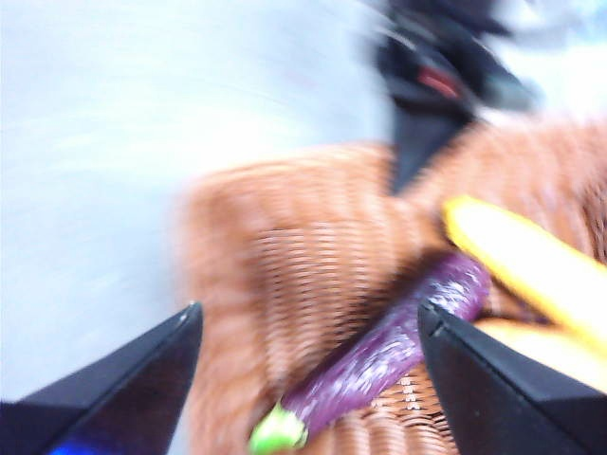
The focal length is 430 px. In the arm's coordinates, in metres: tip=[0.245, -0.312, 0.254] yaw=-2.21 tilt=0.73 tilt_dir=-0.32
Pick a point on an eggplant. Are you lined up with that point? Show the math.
Eggplant: at (389, 352)
Where the gripper would land if lowered straight down: (370, 342)
Gap right in the picture: about 0.010 m
Gap up in the picture: about -0.005 m
Picture right, in the arm's axes = (cos(yaw), sin(yaw)) = (cos(-2.21), sin(-2.21)) = (-0.597, -0.803)
Picture up, in the arm's axes = (-sin(yaw), cos(yaw)) = (0.803, -0.597)
Move = gap right * picture right + gap up * picture up = 0.010 * (-0.597, -0.803) + (-0.005) * (0.803, -0.597) = (-0.010, -0.005) m
Goal = tip + move = (0.245, -0.312) + (-0.010, -0.005) = (0.235, -0.317) m
Length of the move = sqrt((-0.010)^2 + (-0.005)^2) = 0.011 m
Lined up (within 0.02 m)? 0.011 < 0.02, so yes
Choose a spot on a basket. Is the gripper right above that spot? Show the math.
Basket: at (285, 246)
Where the gripper would land if lowered straight down: (370, 342)
Gap right in the picture: about -0.054 m
Gap up in the picture: about 0.063 m
Picture right, in the arm's axes = (cos(yaw), sin(yaw)) = (cos(-2.21), sin(-2.21)) = (-0.597, -0.803)
Picture up, in the arm's axes = (-sin(yaw), cos(yaw)) = (0.803, -0.597)
Move = gap right * picture right + gap up * picture up = -0.054 * (-0.597, -0.803) + 0.063 * (0.803, -0.597) = (0.083, 0.006) m
Goal = tip + move = (0.245, -0.312) + (0.083, 0.006) = (0.328, -0.306) m
Length of the move = sqrt(0.083^2 + 0.006^2) = 0.083 m
Lined up (within 0.02 m)? 0.083 >= 0.02, so no
